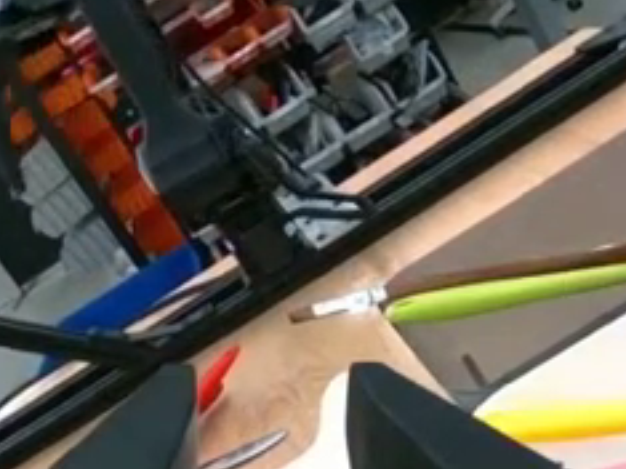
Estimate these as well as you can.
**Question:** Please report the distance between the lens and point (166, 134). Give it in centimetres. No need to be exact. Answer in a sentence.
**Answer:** Looking through the camera, point (166, 134) is about 67 cm away.

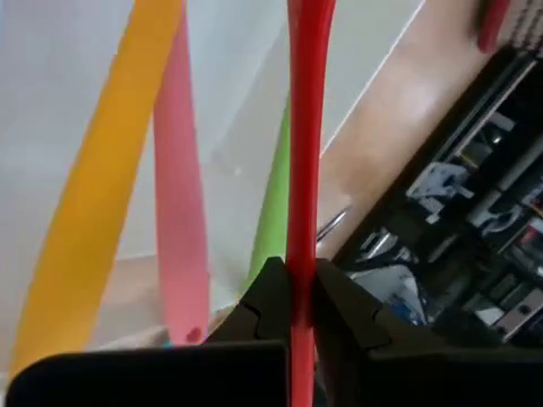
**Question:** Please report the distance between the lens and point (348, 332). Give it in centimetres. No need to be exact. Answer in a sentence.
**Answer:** Looking through the camera, point (348, 332) is about 7 cm away.

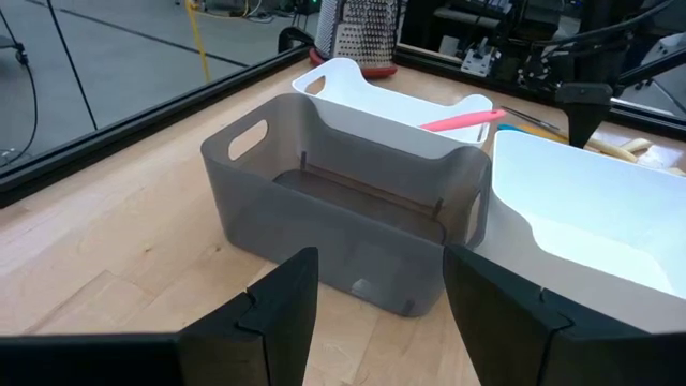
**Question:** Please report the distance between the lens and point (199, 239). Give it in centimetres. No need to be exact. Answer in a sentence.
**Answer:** Looking through the camera, point (199, 239) is about 28 cm away.

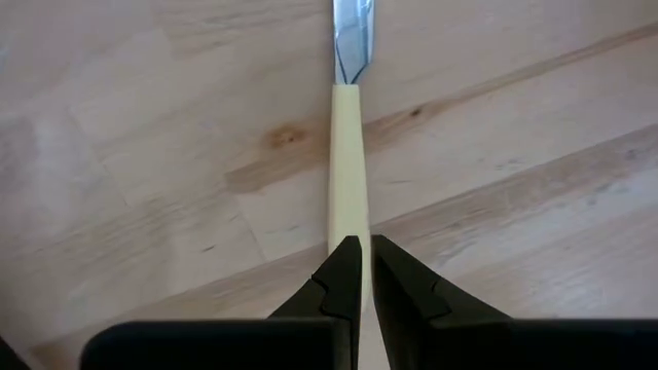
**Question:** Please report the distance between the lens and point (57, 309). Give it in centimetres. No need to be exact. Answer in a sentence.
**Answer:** Looking through the camera, point (57, 309) is about 16 cm away.

